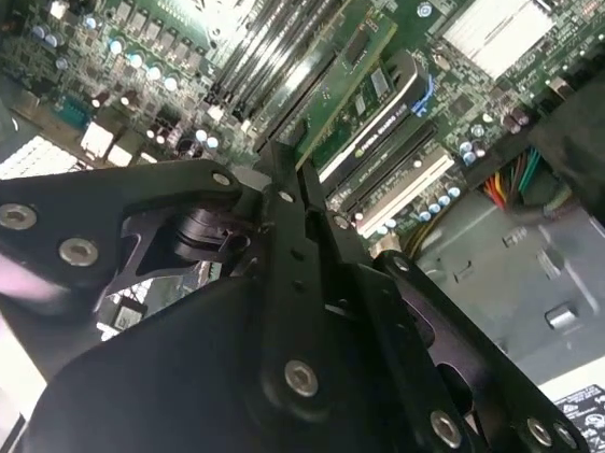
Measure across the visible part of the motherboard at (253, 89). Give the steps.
Real span ≈ 33.8 cm
Edge pixels: (27, 89), (558, 89)
Apparent span = 558 - 27 = 531 px
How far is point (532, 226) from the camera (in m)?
0.247
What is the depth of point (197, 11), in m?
0.260
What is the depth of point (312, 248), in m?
0.102
